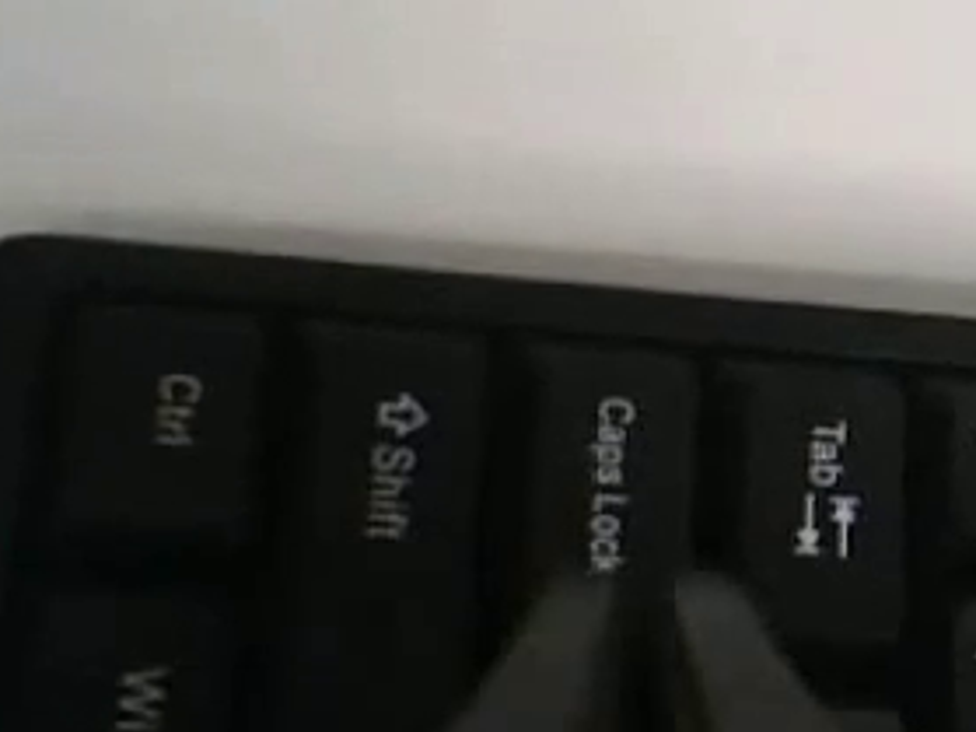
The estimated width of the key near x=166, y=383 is 1.6 cm.
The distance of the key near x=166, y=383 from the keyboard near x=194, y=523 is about 1.2 cm.
